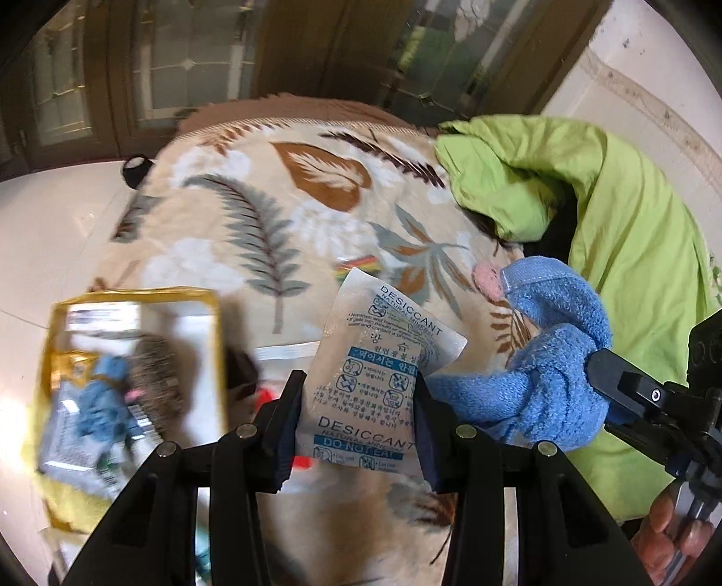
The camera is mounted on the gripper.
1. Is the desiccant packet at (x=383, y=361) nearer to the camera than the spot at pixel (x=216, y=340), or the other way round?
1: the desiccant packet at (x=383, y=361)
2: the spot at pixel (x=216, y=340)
1
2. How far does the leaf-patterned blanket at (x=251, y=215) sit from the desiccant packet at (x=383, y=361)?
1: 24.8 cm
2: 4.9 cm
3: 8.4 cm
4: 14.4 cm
1
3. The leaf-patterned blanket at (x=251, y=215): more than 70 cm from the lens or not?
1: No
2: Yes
1
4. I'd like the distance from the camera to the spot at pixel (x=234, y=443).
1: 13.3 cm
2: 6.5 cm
2
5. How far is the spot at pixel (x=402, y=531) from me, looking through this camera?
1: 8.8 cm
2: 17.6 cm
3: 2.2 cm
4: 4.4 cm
2
